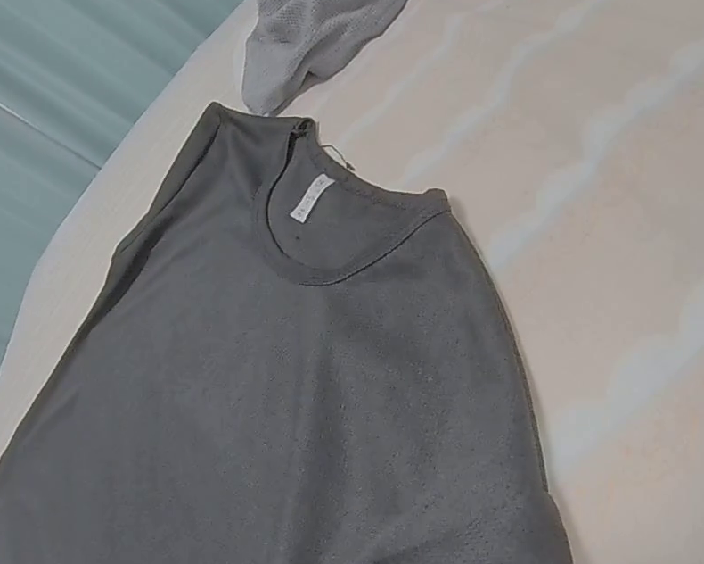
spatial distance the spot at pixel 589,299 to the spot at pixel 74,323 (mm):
606
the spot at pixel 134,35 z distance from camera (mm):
1365
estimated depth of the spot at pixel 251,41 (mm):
419
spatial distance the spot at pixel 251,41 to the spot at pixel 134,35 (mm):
1264
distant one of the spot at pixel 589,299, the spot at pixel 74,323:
spot at pixel 74,323
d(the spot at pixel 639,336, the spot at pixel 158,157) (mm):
713
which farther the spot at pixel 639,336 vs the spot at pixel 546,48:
spot at pixel 546,48
